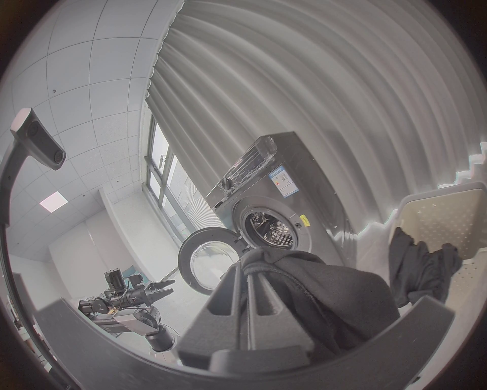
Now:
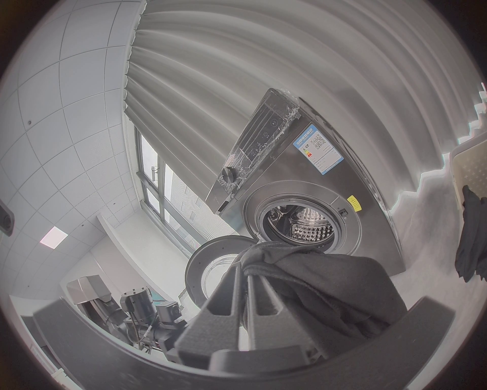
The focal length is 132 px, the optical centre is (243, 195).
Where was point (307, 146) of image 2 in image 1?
[276, 178]
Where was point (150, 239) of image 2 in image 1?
[144, 221]
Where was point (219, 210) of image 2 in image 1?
[215, 207]
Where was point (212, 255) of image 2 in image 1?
[203, 239]
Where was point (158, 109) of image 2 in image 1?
[177, 108]
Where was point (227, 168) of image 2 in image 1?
[225, 179]
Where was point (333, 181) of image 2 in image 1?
[291, 203]
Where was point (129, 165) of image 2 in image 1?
[139, 149]
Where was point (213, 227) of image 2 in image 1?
[204, 219]
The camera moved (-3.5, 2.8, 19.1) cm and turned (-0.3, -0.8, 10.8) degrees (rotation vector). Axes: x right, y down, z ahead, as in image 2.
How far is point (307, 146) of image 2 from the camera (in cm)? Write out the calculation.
In image 1: (276, 178)
Lens distortion: too large to triangulate
Estimated depth ≈ 28.2 cm
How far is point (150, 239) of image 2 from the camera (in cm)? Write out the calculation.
In image 1: (144, 221)
Lens distortion: too large to triangulate
Estimated depth ≈ 318.5 cm
